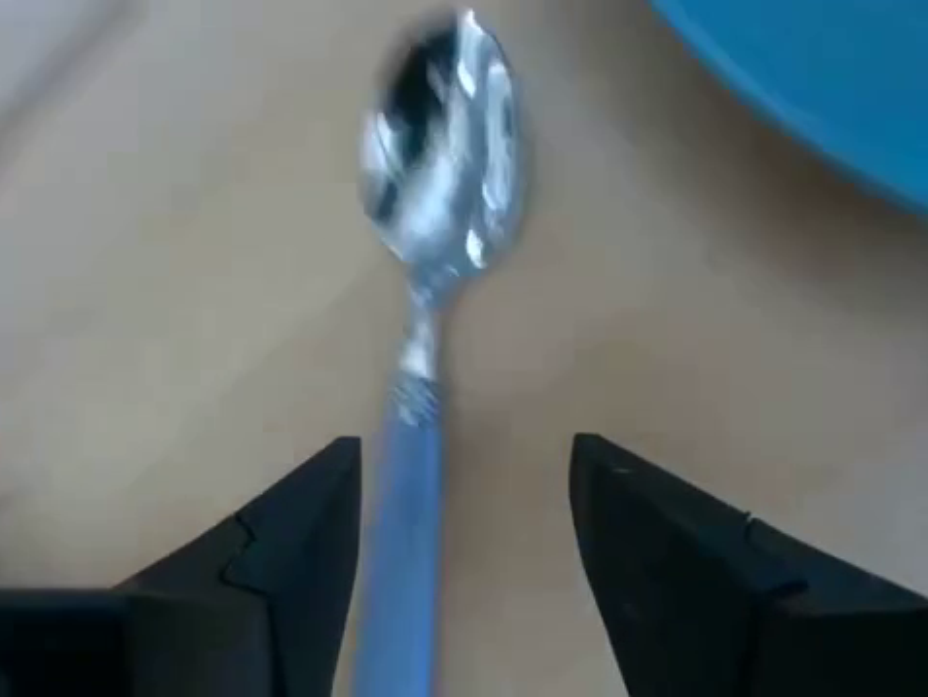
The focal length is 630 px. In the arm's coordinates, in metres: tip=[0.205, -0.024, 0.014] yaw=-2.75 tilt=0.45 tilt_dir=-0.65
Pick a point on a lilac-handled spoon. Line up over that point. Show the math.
Lilac-handled spoon: pixel (425, 388)
Spot straight below the gripper: (473, 443)
Offset right in the image ~ -0.010 m
Offset up in the image ~ 0.012 m
Image right, in the arm's axes = (cos(yaw), sin(yaw)) = (cos(-2.75), sin(-2.75)) = (-0.924, -0.382)
Image up, in the arm's axes = (-sin(yaw), cos(yaw)) = (0.382, -0.924)
Move = offset right * image right + offset up * image up = -0.010 * (-0.924, -0.382) + 0.012 * (0.382, -0.924) = (0.014, -0.007) m
Goal = tip + move = (0.205, -0.024) + (0.014, -0.007) = (0.219, -0.031) m
Distance to move = sqrt(0.014**2 + (-0.007)**2) = 0.016 m
Lined up to begin with (within 0.02 m)? 0.016 < 0.02, so yes
